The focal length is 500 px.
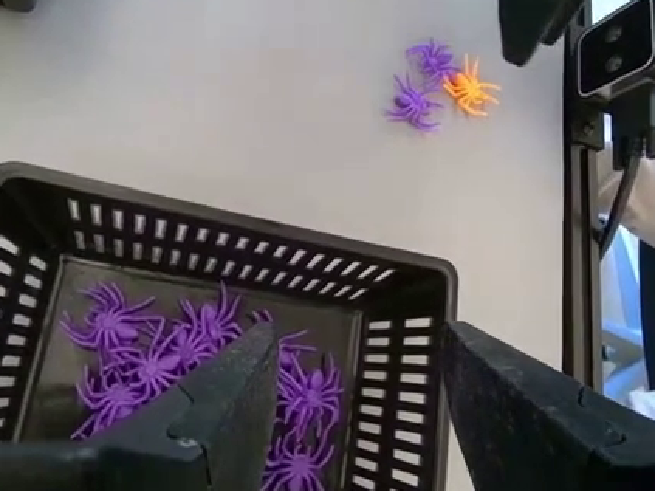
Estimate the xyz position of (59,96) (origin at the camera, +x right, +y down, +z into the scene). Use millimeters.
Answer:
(-116, -64, 211)

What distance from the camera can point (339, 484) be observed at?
0.696 ft

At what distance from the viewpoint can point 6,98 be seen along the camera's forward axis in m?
0.202

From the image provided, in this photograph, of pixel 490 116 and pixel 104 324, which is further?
pixel 490 116

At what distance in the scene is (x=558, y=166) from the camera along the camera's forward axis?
31.2cm

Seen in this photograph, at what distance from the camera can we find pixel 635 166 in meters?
0.268

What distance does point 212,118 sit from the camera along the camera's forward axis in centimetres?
23.6

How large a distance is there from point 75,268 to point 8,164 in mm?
60

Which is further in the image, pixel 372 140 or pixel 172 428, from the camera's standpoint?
pixel 372 140

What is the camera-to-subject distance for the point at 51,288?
0.187 meters

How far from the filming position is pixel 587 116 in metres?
0.297

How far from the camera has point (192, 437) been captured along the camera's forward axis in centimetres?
5.9

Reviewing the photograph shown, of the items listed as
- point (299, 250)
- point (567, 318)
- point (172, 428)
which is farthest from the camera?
point (567, 318)

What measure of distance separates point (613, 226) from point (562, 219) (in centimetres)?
2.9

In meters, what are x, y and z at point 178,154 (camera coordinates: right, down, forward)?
(-0.068, -0.042, 0.226)

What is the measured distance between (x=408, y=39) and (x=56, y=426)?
0.856 ft

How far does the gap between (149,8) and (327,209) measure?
128mm

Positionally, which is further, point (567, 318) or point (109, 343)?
point (567, 318)

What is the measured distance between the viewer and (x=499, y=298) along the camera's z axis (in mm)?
275

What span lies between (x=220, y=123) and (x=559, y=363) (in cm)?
22.0

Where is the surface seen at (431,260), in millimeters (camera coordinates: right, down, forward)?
(38, 6, 188)

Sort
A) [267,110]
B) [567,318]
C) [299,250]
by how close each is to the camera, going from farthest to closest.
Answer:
[567,318]
[267,110]
[299,250]

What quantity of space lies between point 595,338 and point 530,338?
3.3cm
